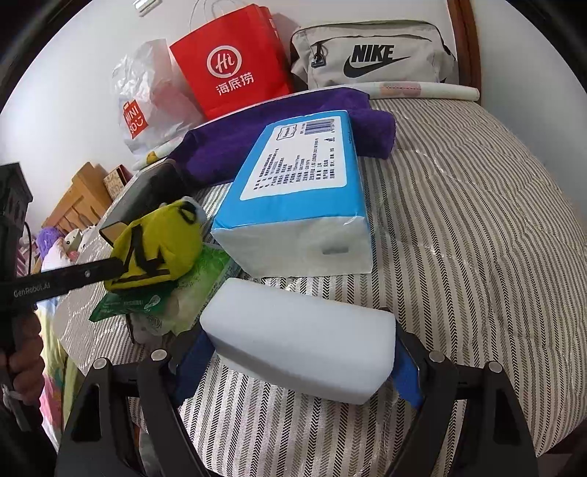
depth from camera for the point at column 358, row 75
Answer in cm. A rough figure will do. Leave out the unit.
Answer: 33
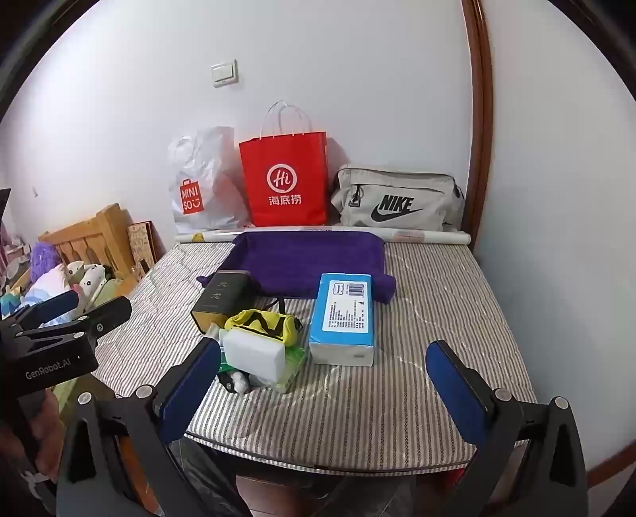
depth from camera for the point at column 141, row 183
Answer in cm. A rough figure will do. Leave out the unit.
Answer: 76
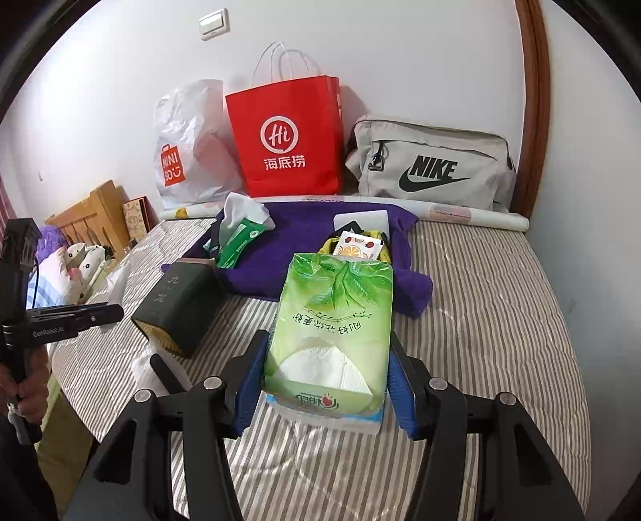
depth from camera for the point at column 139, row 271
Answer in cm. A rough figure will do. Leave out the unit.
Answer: 41
